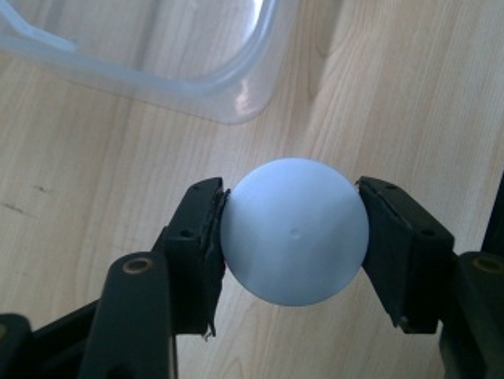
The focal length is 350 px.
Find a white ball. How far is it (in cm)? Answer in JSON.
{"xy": [295, 218], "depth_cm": 8.9}
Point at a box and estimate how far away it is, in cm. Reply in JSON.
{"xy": [182, 50], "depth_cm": 24.0}
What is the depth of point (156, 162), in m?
0.24
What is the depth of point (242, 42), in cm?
23.5
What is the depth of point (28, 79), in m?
0.25
